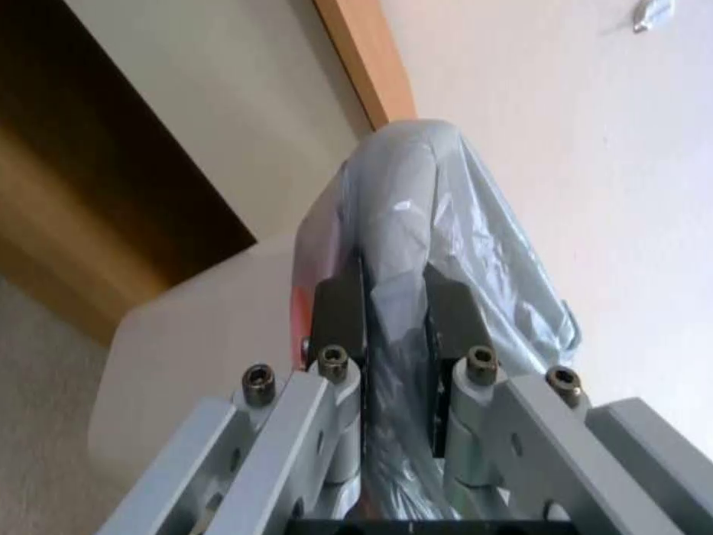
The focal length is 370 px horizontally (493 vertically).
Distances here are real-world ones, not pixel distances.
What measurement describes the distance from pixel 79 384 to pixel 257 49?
389 millimetres

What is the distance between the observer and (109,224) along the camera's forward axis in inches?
18.48

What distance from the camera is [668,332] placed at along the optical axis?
751 mm

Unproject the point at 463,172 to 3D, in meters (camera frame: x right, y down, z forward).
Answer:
(0.040, -0.027, 0.140)

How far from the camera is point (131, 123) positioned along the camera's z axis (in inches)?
21.46

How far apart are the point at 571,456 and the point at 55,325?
21.34 inches

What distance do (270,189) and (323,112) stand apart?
0.077m

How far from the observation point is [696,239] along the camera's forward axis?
0.708 meters

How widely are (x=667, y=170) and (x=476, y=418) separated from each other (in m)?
0.858

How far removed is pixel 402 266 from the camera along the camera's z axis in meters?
0.115

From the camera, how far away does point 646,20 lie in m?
0.606

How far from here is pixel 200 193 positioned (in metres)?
0.641

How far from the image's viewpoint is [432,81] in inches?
25.84

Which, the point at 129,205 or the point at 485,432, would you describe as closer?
the point at 485,432

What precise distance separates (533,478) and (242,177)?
301 millimetres

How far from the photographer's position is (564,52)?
63.8 cm

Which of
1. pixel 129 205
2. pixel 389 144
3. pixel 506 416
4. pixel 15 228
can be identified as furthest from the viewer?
pixel 129 205

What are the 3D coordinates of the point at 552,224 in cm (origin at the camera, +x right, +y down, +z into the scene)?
(44.4, -7.3, 84.8)

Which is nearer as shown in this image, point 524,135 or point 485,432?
point 485,432

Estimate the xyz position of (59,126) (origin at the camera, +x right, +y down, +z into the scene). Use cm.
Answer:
(-35.9, -12.8, 44.4)

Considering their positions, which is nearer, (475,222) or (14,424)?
(475,222)

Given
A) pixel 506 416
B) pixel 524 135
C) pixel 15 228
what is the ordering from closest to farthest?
1. pixel 506 416
2. pixel 15 228
3. pixel 524 135
